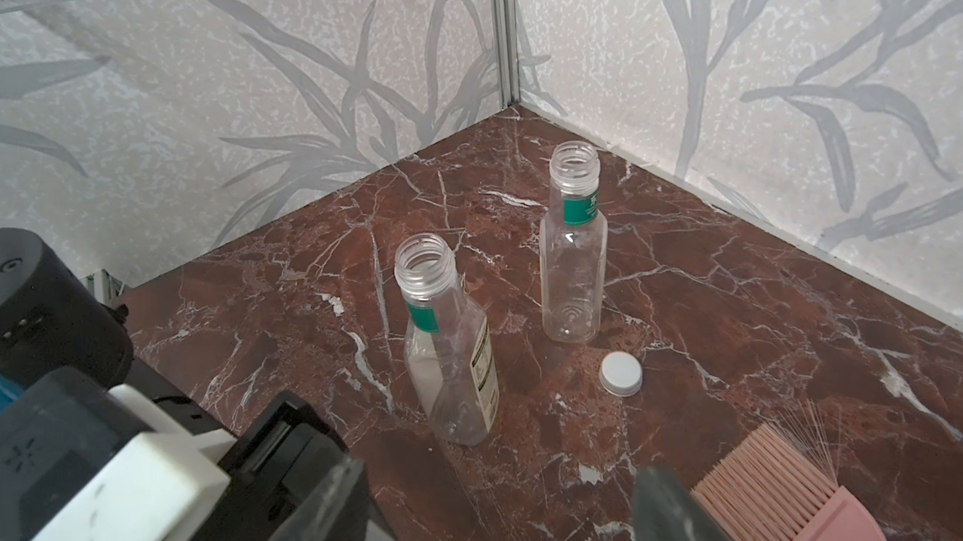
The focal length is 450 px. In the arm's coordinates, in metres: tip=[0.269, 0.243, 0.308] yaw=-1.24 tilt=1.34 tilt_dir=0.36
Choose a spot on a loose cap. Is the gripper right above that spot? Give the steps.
Loose cap: pixel (621, 373)
Going straight down, the gripper lands: below the image
Gap right in the image ≈ 0.088 m
Gap up in the image ≈ 0.210 m
Image right, in the arm's axes = (cos(yaw), sin(yaw)) = (cos(-1.24), sin(-1.24)) = (0.325, -0.946)
Image up, in the arm's axes = (-sin(yaw), cos(yaw)) = (0.946, 0.325)
Move = gap right * image right + gap up * image up = 0.088 * (0.325, -0.946) + 0.210 * (0.946, 0.325) = (0.227, -0.015) m
Target = tip + move = (0.269, 0.243) + (0.227, -0.015) = (0.496, 0.228) m
Distance to move = sqrt(0.227^2 + (-0.015)^2) = 0.227 m
Lined up (within 0.02 m)? 0.227 >= 0.02, so no
